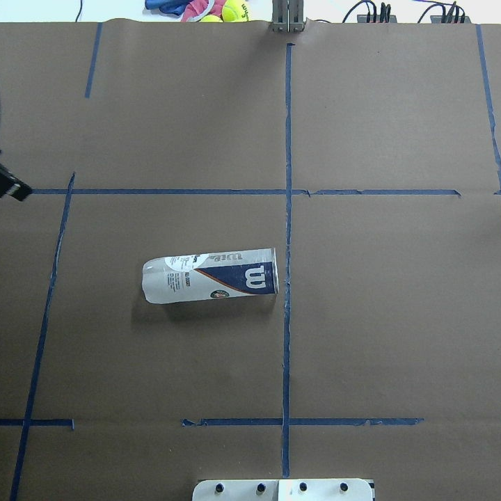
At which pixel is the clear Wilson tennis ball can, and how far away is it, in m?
(208, 275), 0.762 m
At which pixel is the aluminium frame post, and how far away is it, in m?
(287, 15), 0.992 m
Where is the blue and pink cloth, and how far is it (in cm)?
(191, 11), 116.2 cm
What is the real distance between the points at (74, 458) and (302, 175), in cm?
59.7
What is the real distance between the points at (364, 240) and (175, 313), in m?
0.35
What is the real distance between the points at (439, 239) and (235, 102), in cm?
47.5
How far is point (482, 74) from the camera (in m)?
0.99
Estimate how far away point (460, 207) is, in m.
0.89
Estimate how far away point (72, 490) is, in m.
0.71
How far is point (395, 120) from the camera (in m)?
0.96
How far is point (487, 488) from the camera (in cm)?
72.7
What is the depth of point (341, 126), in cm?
94.9
